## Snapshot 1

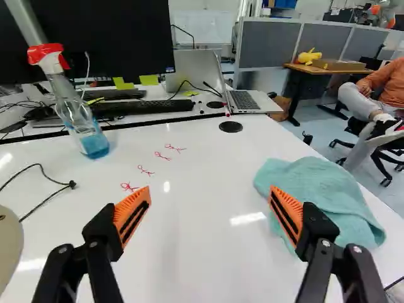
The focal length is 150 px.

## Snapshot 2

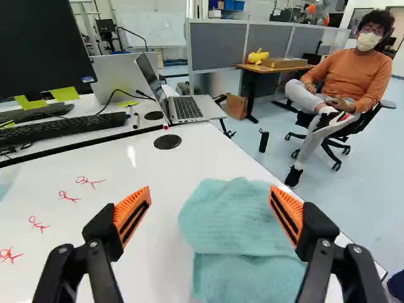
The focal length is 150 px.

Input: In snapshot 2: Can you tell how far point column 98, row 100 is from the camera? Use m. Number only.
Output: 0.727
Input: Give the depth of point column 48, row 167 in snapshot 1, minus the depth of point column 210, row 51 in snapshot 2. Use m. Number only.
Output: -1.597
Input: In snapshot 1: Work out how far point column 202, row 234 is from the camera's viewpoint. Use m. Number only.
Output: 0.260
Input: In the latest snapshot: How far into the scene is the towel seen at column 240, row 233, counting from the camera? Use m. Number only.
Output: 0.212
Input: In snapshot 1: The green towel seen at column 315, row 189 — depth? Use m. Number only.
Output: 0.271
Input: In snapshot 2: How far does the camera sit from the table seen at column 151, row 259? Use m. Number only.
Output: 0.233
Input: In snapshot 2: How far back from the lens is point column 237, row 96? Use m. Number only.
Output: 2.225
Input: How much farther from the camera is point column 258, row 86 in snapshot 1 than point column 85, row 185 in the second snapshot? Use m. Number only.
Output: 2.025
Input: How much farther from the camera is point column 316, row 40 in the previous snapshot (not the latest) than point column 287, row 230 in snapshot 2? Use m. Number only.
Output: 1.891
